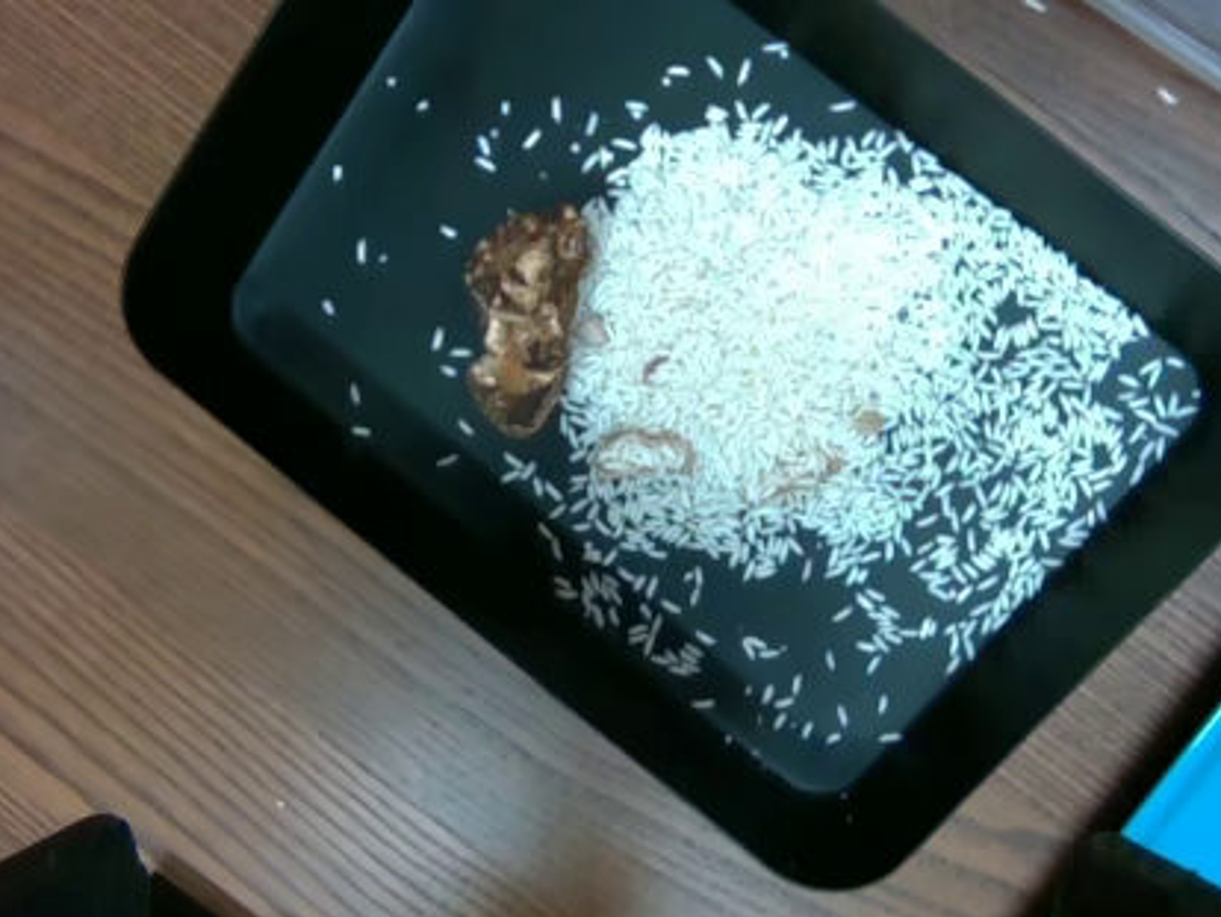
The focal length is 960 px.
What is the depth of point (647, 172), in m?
0.271
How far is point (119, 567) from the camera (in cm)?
32.4
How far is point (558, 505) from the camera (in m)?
0.292
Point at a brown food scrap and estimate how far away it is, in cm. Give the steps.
Position in the image: (529, 311)
Opposite edges: (495, 424), (539, 213)
Size in pixels = √((539 − 495)² + (424 − 213)²) = 216 px
Physical size ≈ 5.9 cm
Depth = focal length × physical size ÷ size in pixels = 960 × 5.9 ÷ 216 = 26.2 cm
